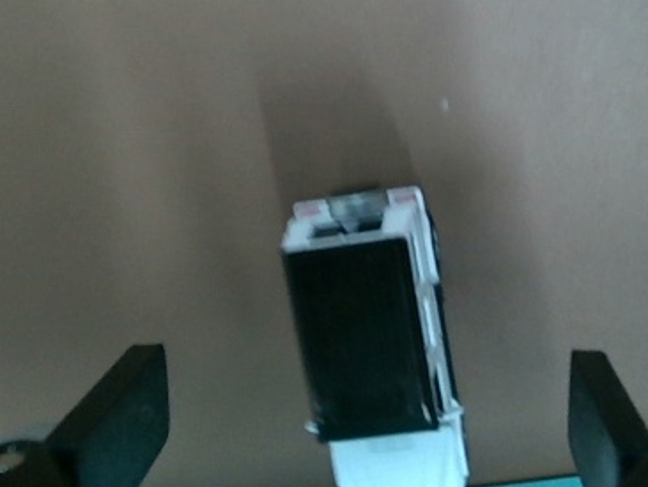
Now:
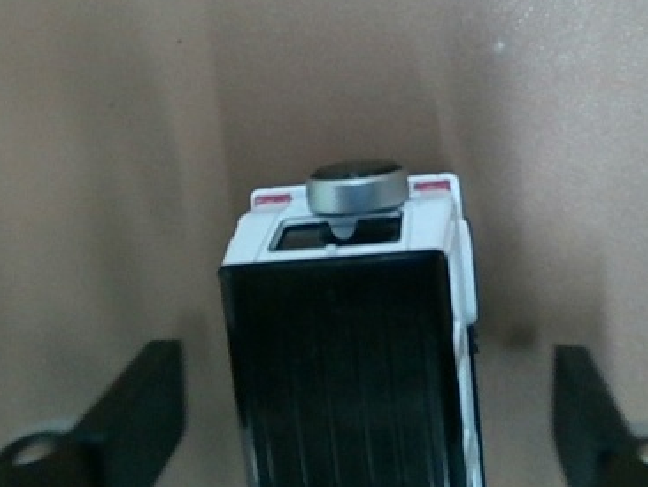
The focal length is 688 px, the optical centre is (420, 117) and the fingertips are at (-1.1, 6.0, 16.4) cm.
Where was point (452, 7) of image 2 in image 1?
[413, 80]
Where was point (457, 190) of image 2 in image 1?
[420, 196]
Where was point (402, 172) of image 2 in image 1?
[383, 188]
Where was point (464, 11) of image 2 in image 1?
[421, 82]
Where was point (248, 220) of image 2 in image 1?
[293, 223]
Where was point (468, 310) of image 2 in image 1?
[430, 271]
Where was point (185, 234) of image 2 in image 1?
[250, 219]
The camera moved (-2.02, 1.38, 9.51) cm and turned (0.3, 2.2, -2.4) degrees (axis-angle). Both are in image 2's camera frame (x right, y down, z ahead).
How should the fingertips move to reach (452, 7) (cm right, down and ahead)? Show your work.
In image 1: (413, 80)
Lens distortion: small
Without the rotation = (413, 80) rotated by (-0.3, -2.2, 2.4) degrees = (388, 83)
Parallax in y = 83 - 7 = 76 px
Pixels from centre = 83 - 117 = -34 px
Depth = (focal length * move down - pixels from centre * move ahead) / parallax = (688 * 1.38 - (-34) * 9.51) / 76 = (949.44 - (-323.34)) / 76 = 1272.78 / 76 = 16.7 cm
Right of the camera = (x - centre x) * depth / focal length = (452 - 420) * 16.7 / 688 = 0.8 cm
Down from the camera = (y - centre y) * depth / focal length = (7 - 117) * 16.7 / 688 = -2.7 cm
Offset = (right, down, depth) - fingertips = (0.8, -2.7, 16.7) - (-1.1, 6.0, 16.4) = (1.9, -8.7, 0.3) cm
Between the fingers? no
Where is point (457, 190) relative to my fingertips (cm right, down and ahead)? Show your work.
In image 1: (420, 196)
Lens distortion: small
Without the rotation = (420, 196) rotated by (-0.3, -2.2, 2.4) degrees = (390, 199)
Parallax in x = 390 - 457 = -67 px
Pixels from centre = 390 - 420 = -30 px
Depth = (focal length * move right - pixels from centre * move ahead) / parallax = (688 * (-2.02) - (-30) * 9.51) / (-67) = (-1389.76 - (-285.3)) / (-67) = -1104.46 / (-67) = 16.5 cm
Right of the camera = (x - centre x) * depth / focal length = (457 - 420) * 16.5 / 688 = 0.9 cm
Down from the camera = (y - centre y) * depth / focal length = (190 - 117) * 16.5 / 688 = 1.8 cm
Offset = (right, down, depth) - fingertips = (0.9, 1.8, 16.5) - (-1.1, 6.0, 16.4) = (2.0, -4.2, 0.1) cm
Between the fingers? no
